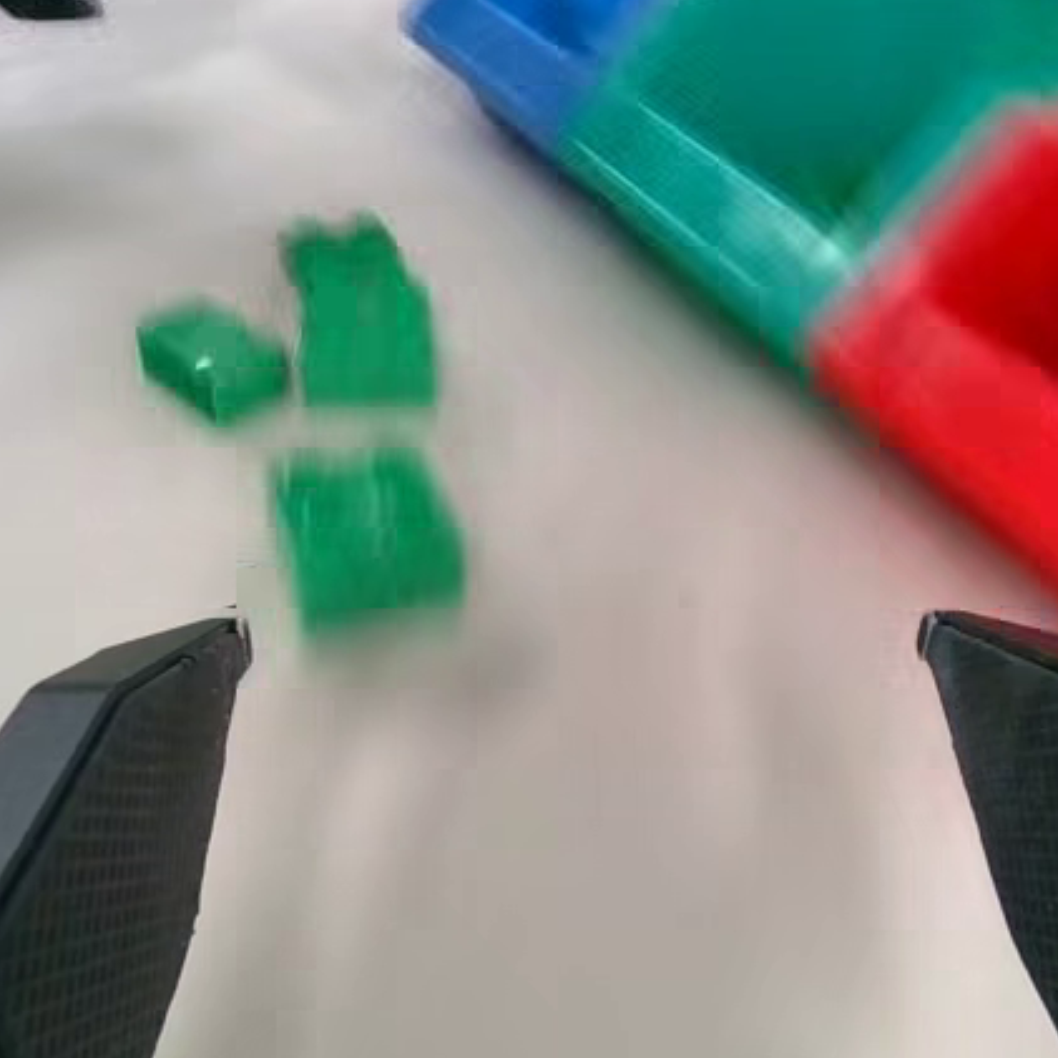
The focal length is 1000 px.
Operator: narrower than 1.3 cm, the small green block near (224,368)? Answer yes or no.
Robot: No.
